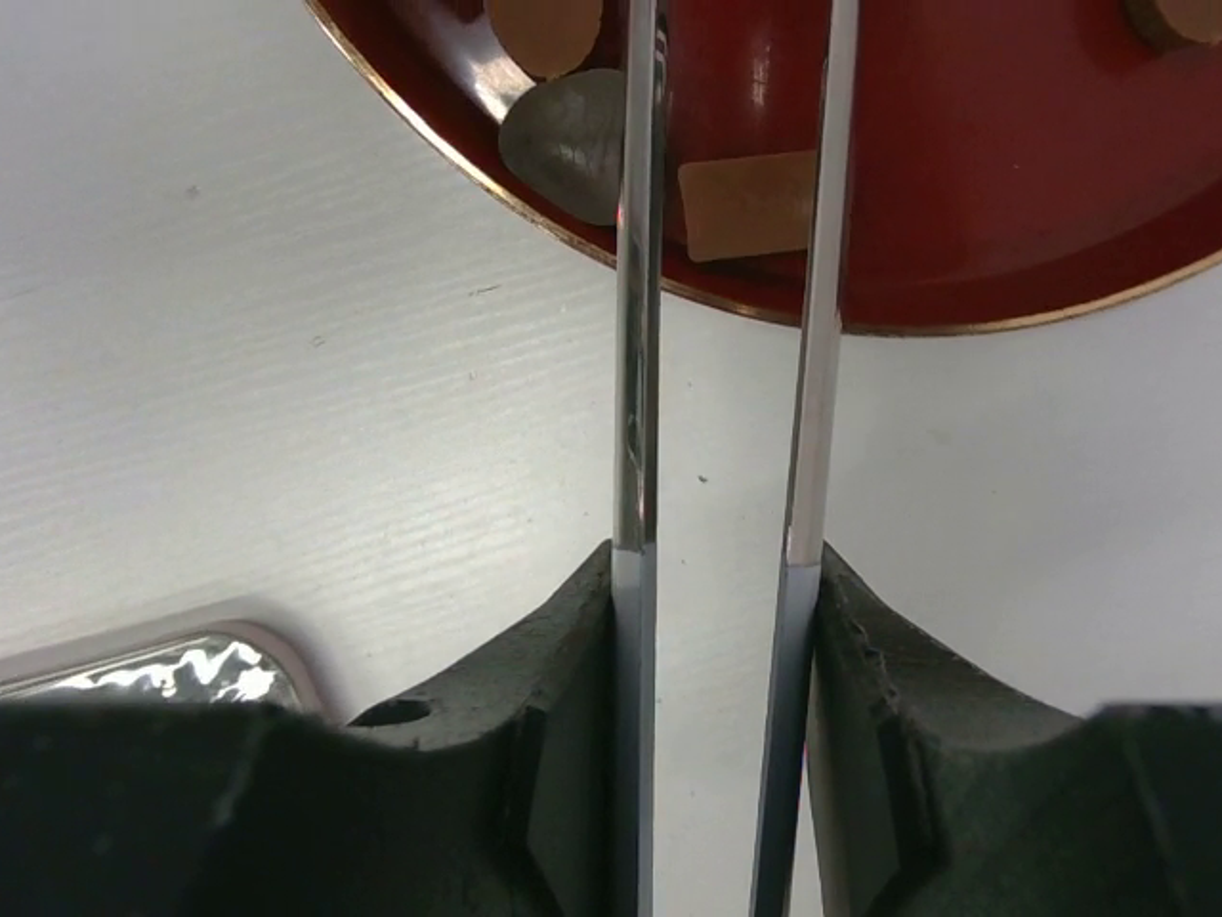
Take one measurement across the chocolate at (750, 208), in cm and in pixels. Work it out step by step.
Real size: about 2.1 cm
Edges: (745, 158), (756, 255)
Size in pixels = sqrt((756 - 745)^2 + (255 - 158)^2) = 98 px
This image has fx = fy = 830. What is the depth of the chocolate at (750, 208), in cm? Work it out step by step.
Distance = focal length * real size / size in pixels = 830 * 2.1 / 98 = 17.8 cm
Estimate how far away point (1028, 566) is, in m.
0.23
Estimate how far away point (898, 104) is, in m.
0.19
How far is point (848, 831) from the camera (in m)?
0.09
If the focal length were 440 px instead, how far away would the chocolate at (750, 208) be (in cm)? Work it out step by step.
Distance = focal length * real size / size in pixels = 440 * 2.1 / 98 = 9.4 cm
